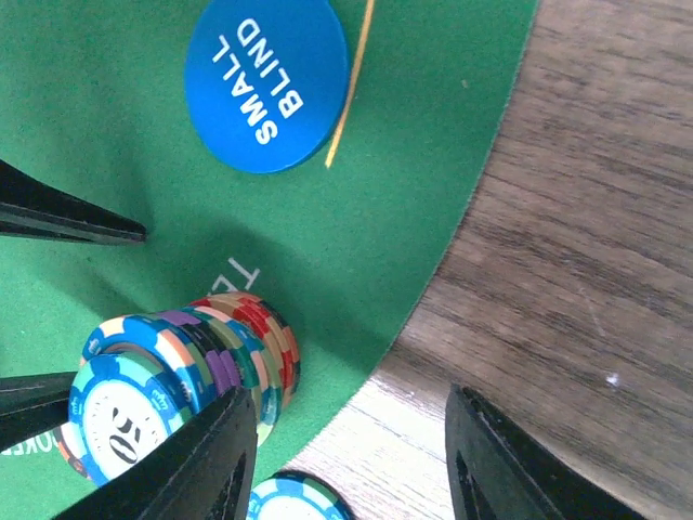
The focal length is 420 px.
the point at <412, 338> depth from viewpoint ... 11.0 centimeters
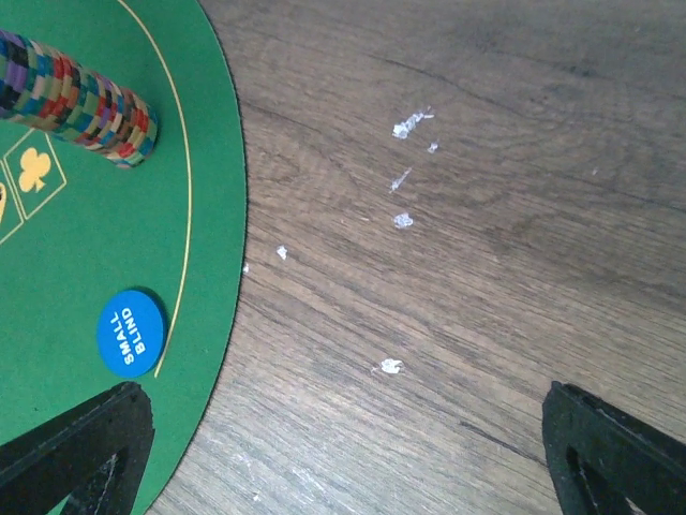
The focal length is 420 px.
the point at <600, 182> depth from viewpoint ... 16.8 centimeters
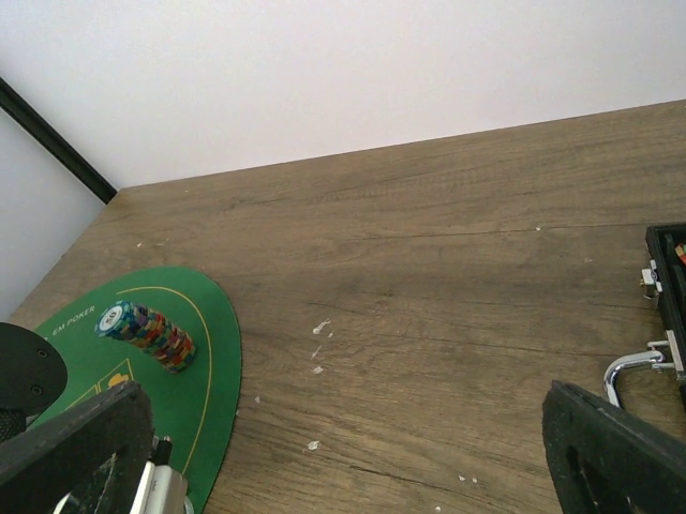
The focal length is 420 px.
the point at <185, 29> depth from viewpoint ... 53.6 centimeters
